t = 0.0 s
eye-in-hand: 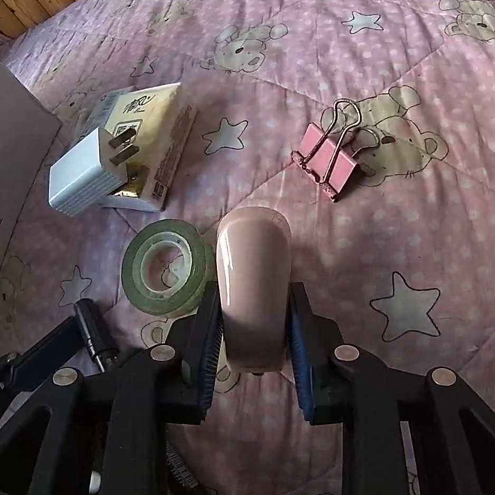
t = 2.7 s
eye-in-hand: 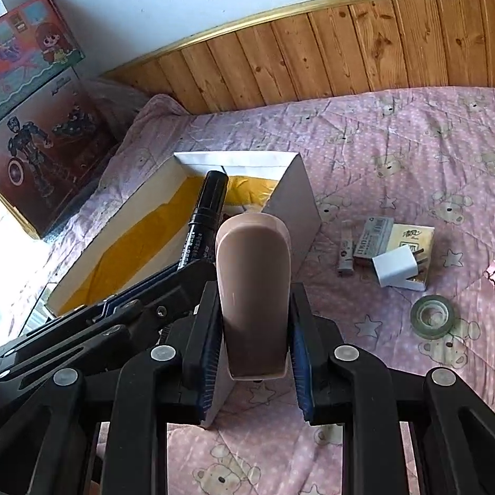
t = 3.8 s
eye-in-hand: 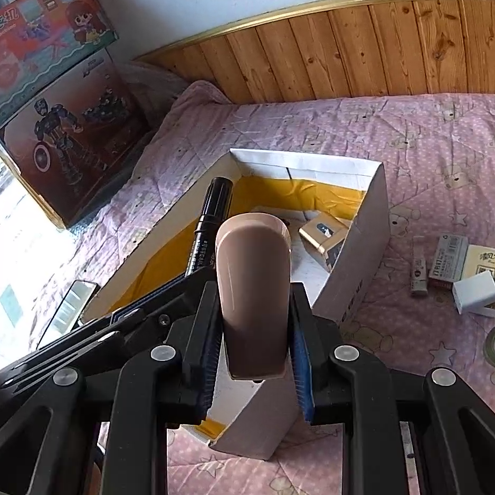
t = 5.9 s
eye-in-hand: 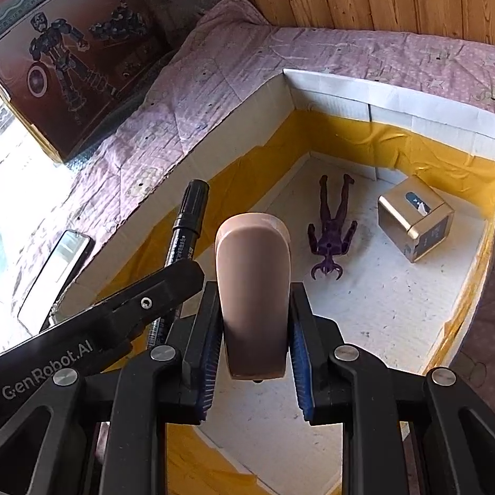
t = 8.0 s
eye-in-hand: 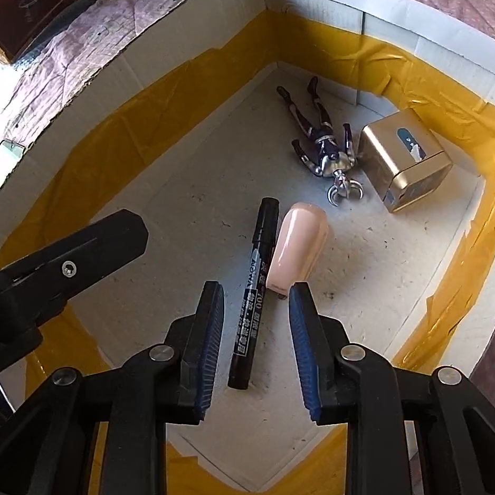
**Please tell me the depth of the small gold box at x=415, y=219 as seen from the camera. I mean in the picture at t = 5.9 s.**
The camera sees the small gold box at x=415, y=219 at a depth of 0.235 m.

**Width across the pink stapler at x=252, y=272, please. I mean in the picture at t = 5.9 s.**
The pink stapler at x=252, y=272 is approximately 0.022 m in width.

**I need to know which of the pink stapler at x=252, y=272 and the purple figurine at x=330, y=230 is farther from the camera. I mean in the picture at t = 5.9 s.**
Depth comparison of the pink stapler at x=252, y=272 and the purple figurine at x=330, y=230: the farther is the purple figurine.

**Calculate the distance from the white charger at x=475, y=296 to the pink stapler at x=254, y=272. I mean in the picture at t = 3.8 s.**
The straight-line distance between the white charger at x=475, y=296 and the pink stapler at x=254, y=272 is 0.268 m.

